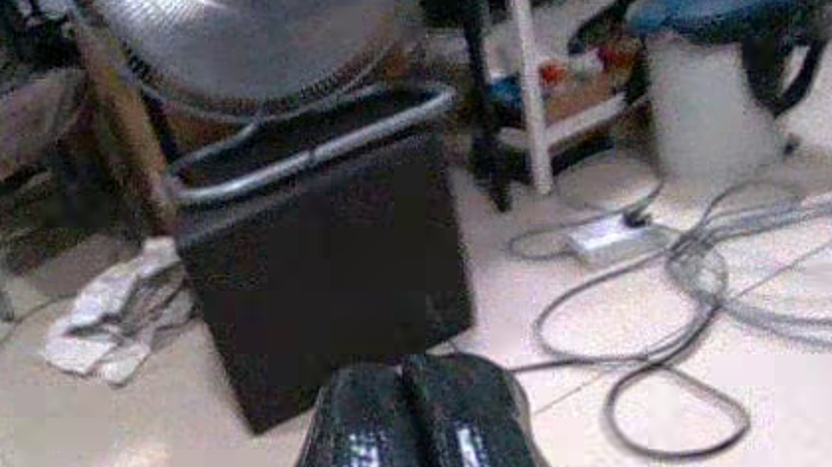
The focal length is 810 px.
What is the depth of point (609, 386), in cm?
97.6
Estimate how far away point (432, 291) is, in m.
1.100
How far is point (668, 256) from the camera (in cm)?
117.9
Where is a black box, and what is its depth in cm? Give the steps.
Location: (319, 274)
Endpoints: (209, 326), (460, 239)
Apparent size = sqrt((460 - 209)^2 + (326 - 239)^2) = 266 px
Physical size: about 35.5 cm
Distance = focal length * physical size / apparent size = 810 * 35.5 / 266 = 108.1 cm
